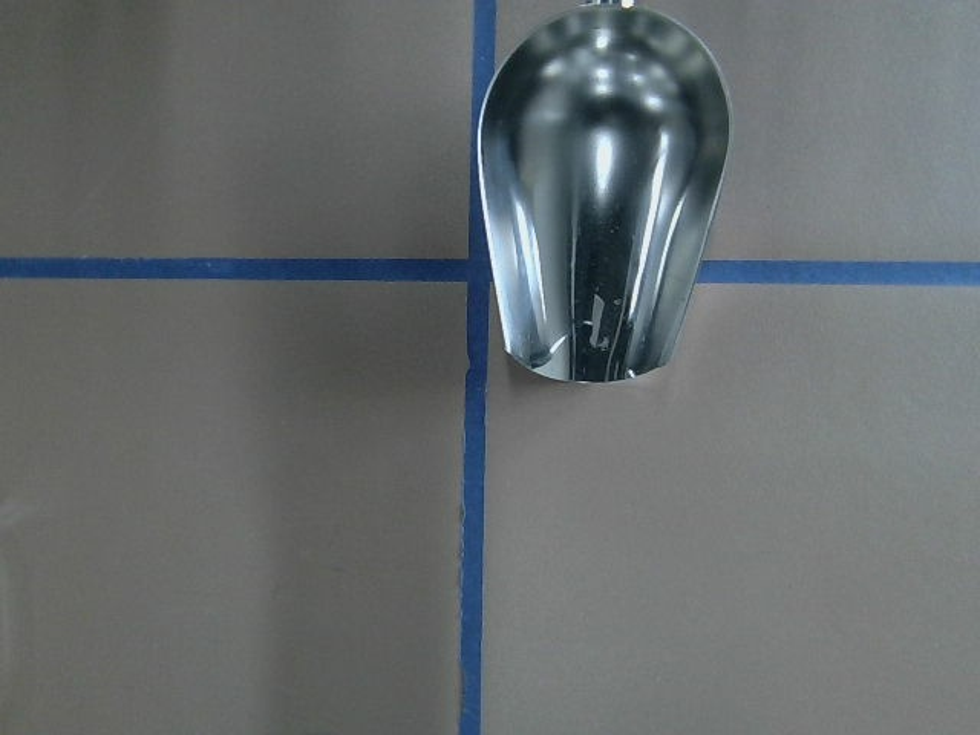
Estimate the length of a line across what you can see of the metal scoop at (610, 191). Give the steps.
Actual size ≈ 9.3 cm
Edges: (481, 191), (718, 191)
Size in pixels = 718 - 481 = 237 px
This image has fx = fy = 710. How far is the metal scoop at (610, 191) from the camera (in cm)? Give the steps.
Depth = focal length * actual size / size in pixels = 710 * 9.3 / 237 = 27.9 cm
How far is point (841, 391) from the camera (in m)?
0.31
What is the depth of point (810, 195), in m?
0.31
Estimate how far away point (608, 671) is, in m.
0.32
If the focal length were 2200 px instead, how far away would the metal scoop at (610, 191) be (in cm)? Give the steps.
Depth = focal length * actual size / size in pixels = 2200 * 9.3 / 237 = 86.3 cm
